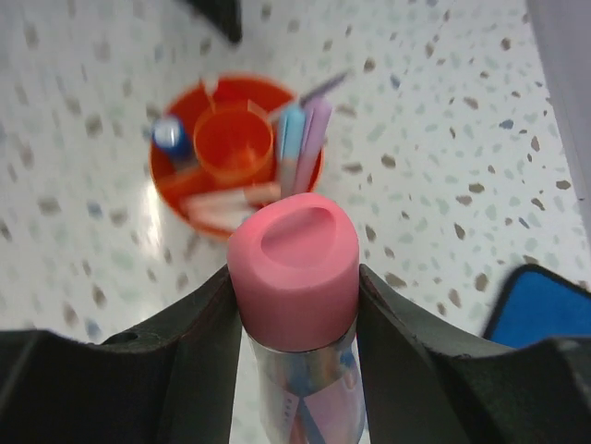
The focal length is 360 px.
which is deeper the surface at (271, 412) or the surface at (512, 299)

surface at (512, 299)

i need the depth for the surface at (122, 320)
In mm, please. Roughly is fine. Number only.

355

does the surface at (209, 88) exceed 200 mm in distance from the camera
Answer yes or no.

Yes.

